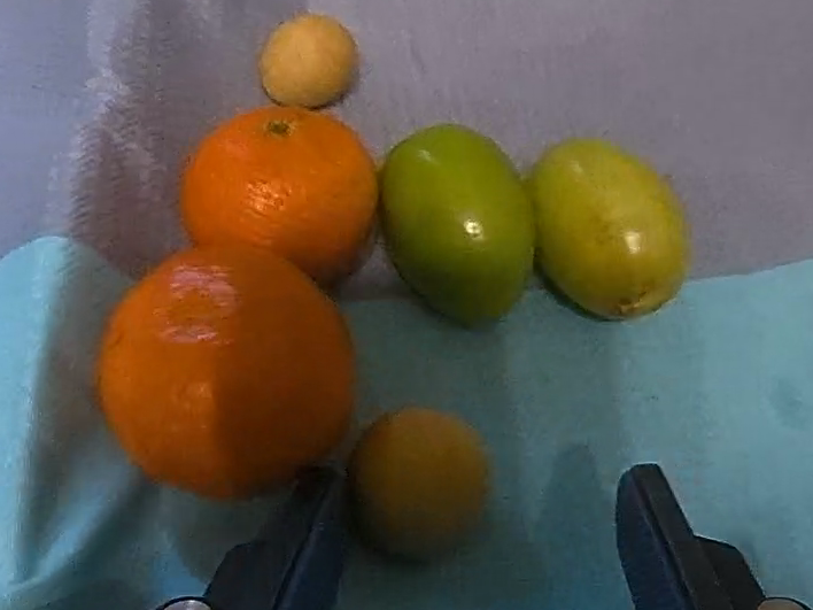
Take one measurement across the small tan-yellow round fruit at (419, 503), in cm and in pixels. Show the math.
Real span ≈ 2.7 cm
Edges: (419, 408), (419, 560)
Apparent span = 560 - 408 = 152 px
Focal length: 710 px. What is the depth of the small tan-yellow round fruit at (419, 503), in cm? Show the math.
Distance from the camera = focal length × real span / apparent span = 710 × 2.7 / 152 = 12.6 cm
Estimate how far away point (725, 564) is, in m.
0.089
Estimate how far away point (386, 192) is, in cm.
15.0
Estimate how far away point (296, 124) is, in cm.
14.0
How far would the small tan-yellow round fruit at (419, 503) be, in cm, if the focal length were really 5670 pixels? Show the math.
Distance from the camera = focal length × real span / apparent span = 5670 × 2.7 / 152 = 100.7 cm
